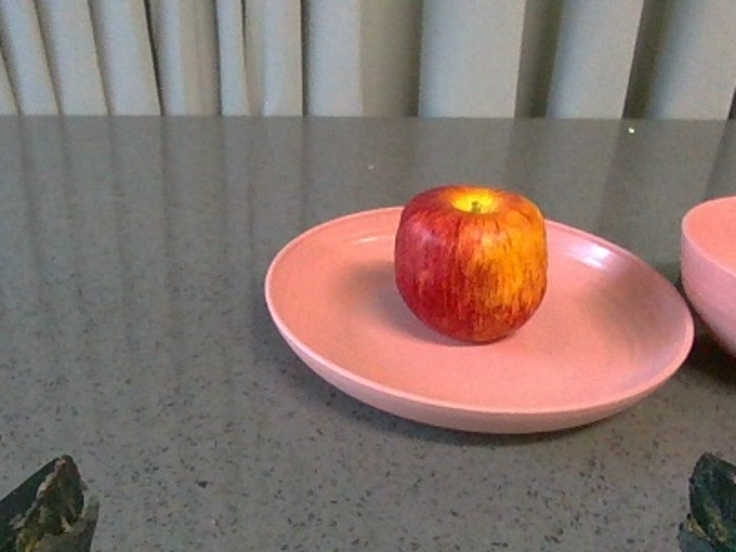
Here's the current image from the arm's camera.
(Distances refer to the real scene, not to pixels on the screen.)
Straight-line distance, the point at (724, 381) to the point at (325, 410): 18.1 cm.
Along the viewing axis, the point at (288, 172) lies beyond the point at (470, 529) by 32.7 cm.
The depth of the point at (724, 381) is 33.7 cm.
The range from the camera to the point at (186, 370) is 32.1 cm.
The point at (325, 410) is at a depth of 30.0 cm.
